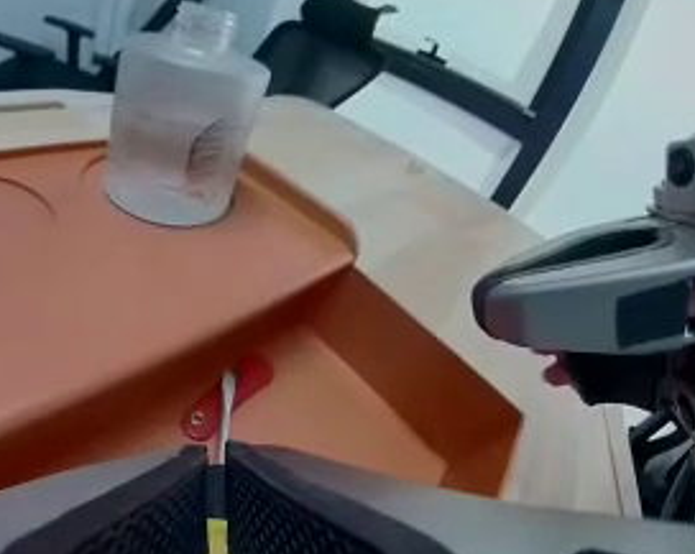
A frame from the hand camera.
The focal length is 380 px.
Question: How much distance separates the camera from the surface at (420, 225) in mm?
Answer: Close to 508 millimetres.

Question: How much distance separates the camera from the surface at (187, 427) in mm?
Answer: Close to 151 millimetres.

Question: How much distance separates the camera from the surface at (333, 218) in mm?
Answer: Close to 212 millimetres.

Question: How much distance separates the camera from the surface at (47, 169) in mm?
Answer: Close to 140 millimetres.

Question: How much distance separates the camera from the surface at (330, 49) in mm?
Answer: Close to 1045 millimetres.

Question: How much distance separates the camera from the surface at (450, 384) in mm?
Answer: Close to 205 millimetres.

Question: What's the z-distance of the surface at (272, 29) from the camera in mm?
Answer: Somewhere near 1157 millimetres.

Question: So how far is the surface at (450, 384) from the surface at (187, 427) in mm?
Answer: My estimate is 131 millimetres.

